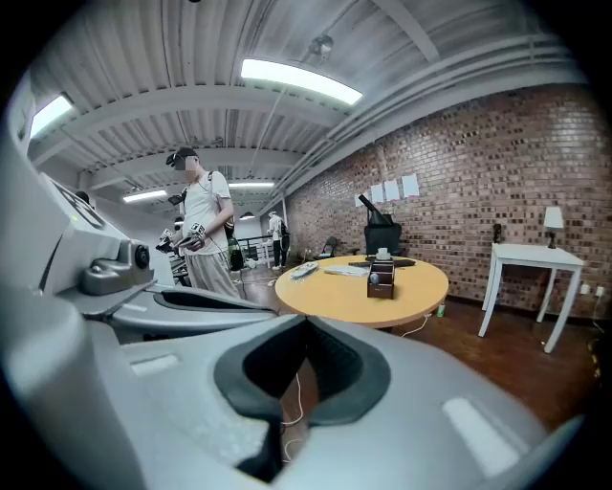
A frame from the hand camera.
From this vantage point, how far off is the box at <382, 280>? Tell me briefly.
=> The camera is 55 cm from the box at <382, 280>.
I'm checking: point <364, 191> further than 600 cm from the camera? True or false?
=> False.
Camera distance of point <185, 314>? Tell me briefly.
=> Estimated at 6 cm.
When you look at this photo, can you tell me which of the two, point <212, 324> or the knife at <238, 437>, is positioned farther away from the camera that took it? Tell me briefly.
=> I don't see the knife anywhere in the frame.
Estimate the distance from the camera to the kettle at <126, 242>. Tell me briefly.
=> There isn't a kettle in this view.
